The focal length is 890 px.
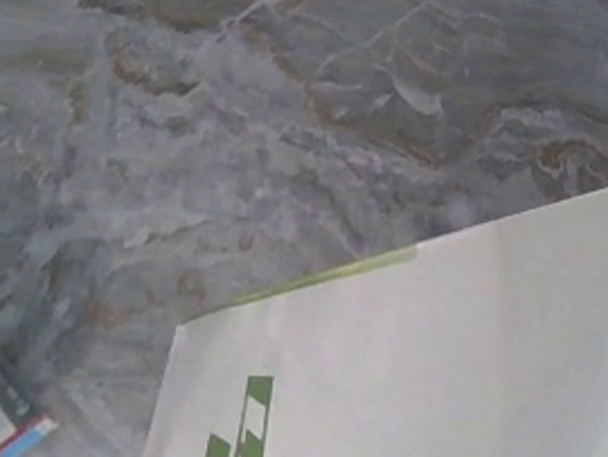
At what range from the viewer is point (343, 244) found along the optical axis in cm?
45.4

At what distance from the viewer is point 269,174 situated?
467mm

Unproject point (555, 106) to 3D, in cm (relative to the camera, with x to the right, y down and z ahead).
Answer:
(13.8, -6.7, 47.9)

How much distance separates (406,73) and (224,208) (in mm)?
124

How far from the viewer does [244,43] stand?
1.616ft

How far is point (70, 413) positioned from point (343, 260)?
0.483ft

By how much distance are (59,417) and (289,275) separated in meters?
0.12

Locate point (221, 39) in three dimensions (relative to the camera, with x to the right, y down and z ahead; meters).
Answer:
(-0.042, -0.100, 0.494)

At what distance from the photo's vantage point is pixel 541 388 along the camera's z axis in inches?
3.26

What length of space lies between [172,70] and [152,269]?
109mm

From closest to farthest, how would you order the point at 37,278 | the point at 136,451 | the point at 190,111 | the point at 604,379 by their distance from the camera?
the point at 604,379 → the point at 136,451 → the point at 37,278 → the point at 190,111

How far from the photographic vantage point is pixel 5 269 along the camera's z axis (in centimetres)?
45.1

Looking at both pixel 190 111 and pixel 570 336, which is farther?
pixel 190 111

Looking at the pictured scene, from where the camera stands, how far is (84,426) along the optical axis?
42.5cm

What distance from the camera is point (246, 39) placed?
1.620ft

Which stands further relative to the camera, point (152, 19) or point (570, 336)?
point (152, 19)

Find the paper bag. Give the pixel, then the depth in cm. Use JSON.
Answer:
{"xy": [399, 431], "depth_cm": 11.7}

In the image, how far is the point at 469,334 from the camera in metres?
0.10
